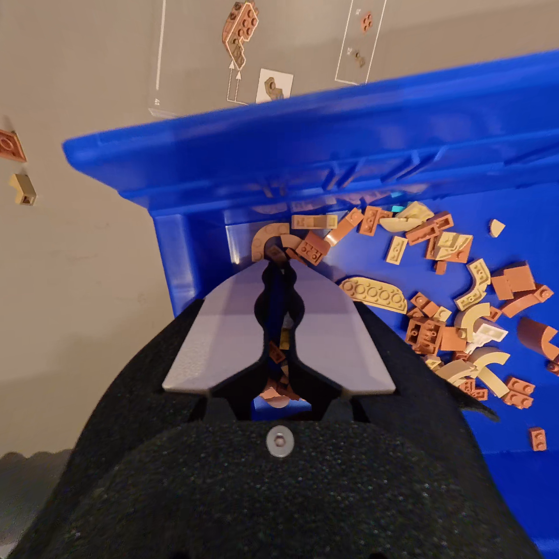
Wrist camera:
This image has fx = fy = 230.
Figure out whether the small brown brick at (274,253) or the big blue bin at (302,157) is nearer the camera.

The big blue bin is nearer the lens.

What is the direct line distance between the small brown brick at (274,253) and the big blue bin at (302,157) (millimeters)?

About 86 mm, straight-line.

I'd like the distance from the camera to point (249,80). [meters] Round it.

Roughly 0.13 m.

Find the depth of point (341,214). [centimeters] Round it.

Close to 14 cm.

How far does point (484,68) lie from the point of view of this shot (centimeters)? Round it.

Around 4 cm.

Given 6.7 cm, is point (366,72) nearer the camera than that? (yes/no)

No.

